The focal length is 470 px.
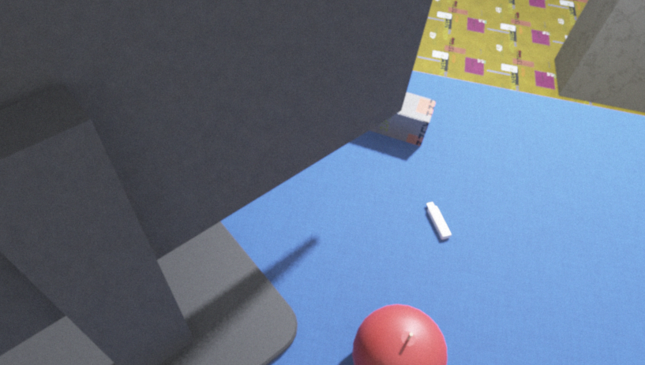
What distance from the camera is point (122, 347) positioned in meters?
0.330

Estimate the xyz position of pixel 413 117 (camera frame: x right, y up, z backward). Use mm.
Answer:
(103, 74, -536)

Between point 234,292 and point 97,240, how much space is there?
209 millimetres

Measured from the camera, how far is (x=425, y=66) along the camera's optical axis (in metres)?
1.900

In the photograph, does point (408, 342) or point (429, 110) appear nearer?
point (408, 342)

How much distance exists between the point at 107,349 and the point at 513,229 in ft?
1.313

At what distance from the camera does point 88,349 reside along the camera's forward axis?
395 millimetres

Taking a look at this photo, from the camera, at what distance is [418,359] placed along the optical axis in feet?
1.150

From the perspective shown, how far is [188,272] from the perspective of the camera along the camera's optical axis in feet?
1.447

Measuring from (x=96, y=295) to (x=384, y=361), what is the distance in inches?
8.06

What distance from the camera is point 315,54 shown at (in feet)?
0.982

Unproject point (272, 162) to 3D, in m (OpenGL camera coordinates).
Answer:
(-0.037, 0.015, -0.351)

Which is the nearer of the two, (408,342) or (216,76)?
(216,76)

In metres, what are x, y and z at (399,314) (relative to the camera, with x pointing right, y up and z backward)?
(0.061, -0.104, -0.373)

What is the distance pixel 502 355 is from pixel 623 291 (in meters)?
0.153

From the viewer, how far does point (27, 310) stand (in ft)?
0.918

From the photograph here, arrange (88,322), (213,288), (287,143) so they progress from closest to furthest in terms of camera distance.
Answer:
(88,322) < (287,143) < (213,288)

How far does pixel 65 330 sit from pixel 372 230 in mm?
293

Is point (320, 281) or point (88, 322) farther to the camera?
point (320, 281)

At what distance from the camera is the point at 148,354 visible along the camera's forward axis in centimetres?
36.5

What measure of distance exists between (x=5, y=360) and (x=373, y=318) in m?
0.300

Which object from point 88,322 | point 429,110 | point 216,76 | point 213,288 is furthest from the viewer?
point 429,110

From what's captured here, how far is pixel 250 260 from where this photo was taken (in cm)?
45.2
